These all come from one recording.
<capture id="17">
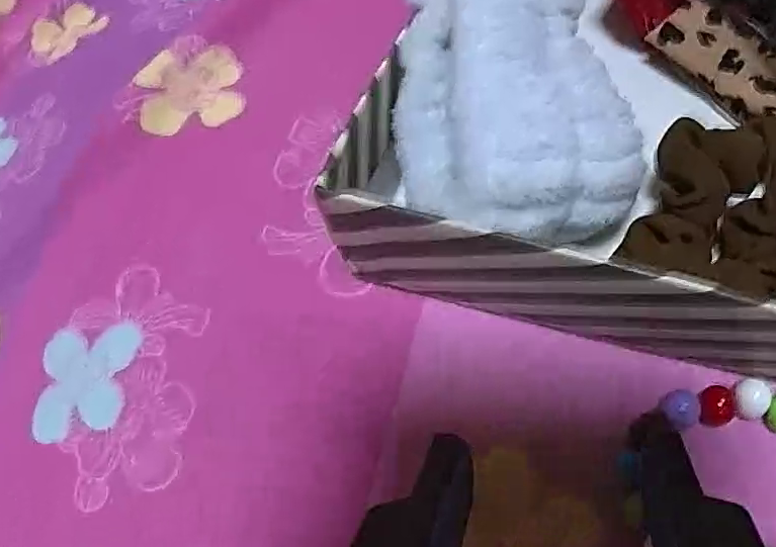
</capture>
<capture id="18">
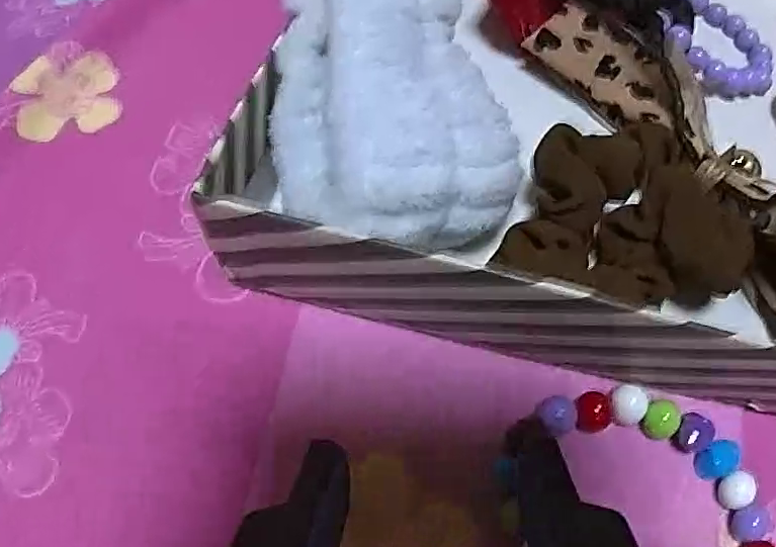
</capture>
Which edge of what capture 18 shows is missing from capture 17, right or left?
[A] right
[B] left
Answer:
[A]
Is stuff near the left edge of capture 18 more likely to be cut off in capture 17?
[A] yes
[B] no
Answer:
[B]
